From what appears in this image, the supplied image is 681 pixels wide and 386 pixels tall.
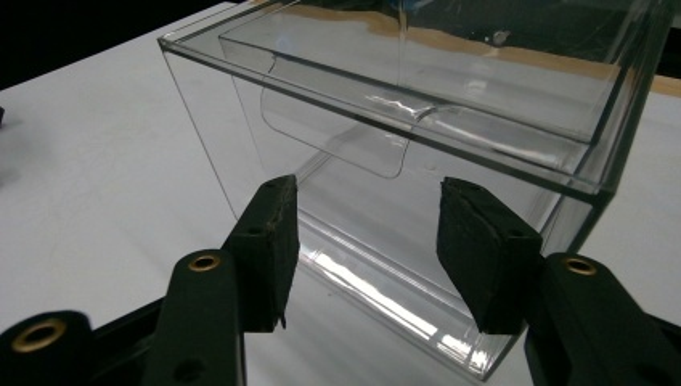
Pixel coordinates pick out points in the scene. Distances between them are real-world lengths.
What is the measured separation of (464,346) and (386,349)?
0.036 metres

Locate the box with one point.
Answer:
(418,121)

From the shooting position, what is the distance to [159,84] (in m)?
0.360

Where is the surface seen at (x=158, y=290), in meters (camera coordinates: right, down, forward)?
(-0.100, 0.054, 0.191)

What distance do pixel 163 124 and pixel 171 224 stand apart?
12.5 cm

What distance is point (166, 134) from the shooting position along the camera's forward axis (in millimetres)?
295

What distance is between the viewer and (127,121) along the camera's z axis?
31.6 centimetres

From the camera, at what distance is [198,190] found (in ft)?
0.799

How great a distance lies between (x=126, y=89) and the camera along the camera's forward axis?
1.185 feet

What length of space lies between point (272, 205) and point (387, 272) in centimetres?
11.5

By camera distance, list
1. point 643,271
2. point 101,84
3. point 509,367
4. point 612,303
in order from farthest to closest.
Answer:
point 101,84
point 643,271
point 509,367
point 612,303

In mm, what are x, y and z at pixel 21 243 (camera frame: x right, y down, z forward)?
(-204, 33, 222)

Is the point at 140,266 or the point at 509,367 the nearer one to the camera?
the point at 509,367

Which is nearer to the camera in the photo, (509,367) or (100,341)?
(100,341)

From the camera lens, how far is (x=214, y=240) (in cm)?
21.2

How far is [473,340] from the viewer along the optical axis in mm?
158

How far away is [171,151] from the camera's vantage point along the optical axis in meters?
0.278

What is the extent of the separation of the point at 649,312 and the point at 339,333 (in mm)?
146
